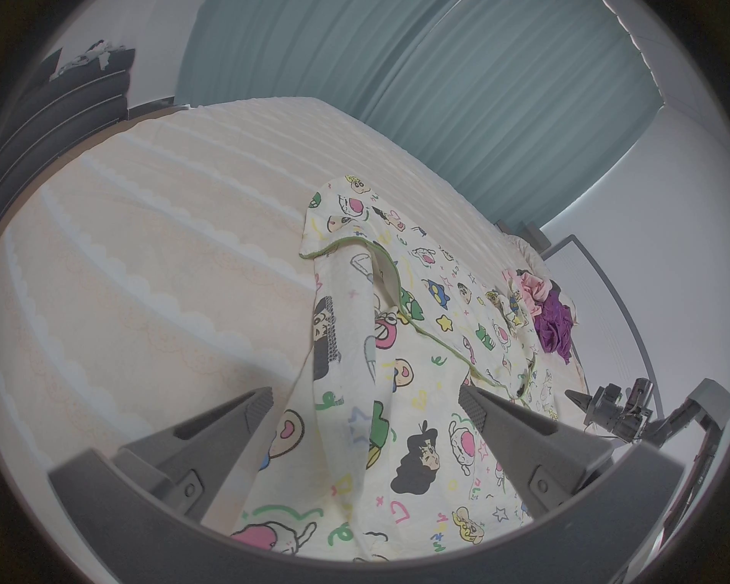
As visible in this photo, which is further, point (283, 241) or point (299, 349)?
point (283, 241)

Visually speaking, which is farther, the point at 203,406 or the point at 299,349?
the point at 299,349

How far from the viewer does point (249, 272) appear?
5.78 inches

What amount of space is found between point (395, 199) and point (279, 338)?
35.9 cm

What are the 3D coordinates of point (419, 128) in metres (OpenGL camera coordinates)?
(0.364, 1.084, -1.053)

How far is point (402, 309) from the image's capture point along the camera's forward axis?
7.59 inches

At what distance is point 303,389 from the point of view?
0.392 feet

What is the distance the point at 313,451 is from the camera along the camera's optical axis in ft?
0.323

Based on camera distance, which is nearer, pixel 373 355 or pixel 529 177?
pixel 373 355

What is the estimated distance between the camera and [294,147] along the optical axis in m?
0.306

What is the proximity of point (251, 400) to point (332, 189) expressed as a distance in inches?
10.87

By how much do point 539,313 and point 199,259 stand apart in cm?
75.9

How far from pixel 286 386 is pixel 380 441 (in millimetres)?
73

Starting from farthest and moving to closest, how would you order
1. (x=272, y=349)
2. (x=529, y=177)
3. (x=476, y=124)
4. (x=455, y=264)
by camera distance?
(x=529, y=177), (x=476, y=124), (x=455, y=264), (x=272, y=349)

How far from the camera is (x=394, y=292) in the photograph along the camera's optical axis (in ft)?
0.643

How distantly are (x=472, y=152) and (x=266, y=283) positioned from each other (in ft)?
5.245

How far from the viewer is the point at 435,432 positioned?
5.92 inches

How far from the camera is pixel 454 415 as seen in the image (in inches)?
6.63

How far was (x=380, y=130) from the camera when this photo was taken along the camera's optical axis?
109.4 centimetres

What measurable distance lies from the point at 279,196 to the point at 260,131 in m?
0.226

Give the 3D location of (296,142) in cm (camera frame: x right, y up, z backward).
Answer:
(-13.7, 29.9, -32.4)

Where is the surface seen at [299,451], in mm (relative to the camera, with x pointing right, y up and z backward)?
(-40, -96, -96)

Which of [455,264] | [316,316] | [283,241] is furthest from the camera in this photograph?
[455,264]
